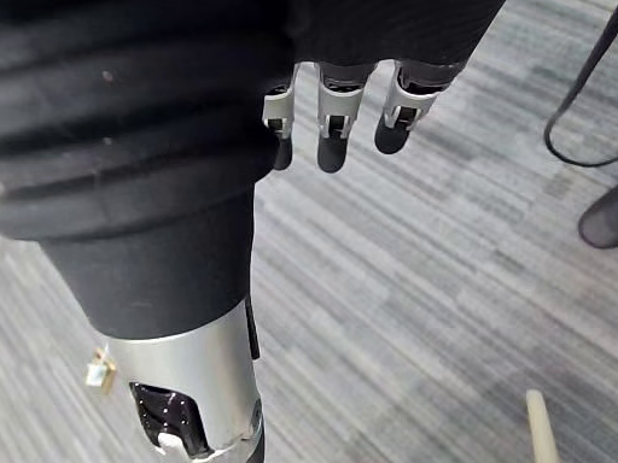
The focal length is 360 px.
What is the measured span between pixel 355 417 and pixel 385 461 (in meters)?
0.08

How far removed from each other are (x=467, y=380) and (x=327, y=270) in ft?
0.94

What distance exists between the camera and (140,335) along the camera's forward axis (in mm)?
65

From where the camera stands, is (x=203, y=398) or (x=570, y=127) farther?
(x=570, y=127)

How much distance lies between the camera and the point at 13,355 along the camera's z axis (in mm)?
1285

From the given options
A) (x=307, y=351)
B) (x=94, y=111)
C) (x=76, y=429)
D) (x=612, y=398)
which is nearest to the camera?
(x=94, y=111)

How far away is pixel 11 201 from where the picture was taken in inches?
1.90

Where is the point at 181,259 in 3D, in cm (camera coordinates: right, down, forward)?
(-2.2, 0.5, 6.1)

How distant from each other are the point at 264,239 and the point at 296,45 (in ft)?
2.30

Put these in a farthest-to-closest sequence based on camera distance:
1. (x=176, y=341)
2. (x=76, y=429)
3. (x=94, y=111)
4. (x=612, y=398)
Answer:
(x=76, y=429)
(x=612, y=398)
(x=176, y=341)
(x=94, y=111)

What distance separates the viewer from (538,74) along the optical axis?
0.57m

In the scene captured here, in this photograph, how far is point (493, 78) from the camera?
0.59m

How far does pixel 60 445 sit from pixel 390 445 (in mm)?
1155

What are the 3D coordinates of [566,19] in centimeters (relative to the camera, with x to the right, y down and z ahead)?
(36.1, -29.8, 55.4)

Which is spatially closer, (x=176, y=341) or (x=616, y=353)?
(x=176, y=341)

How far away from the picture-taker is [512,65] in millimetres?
581

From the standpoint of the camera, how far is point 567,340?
0.54 meters

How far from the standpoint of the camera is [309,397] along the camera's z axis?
0.70 meters

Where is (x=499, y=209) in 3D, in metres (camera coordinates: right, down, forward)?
(0.286, -0.034, 0.583)

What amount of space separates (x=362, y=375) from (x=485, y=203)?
35.6 cm

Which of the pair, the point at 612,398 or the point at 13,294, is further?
the point at 13,294

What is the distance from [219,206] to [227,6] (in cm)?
2.9

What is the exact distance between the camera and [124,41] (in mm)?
42
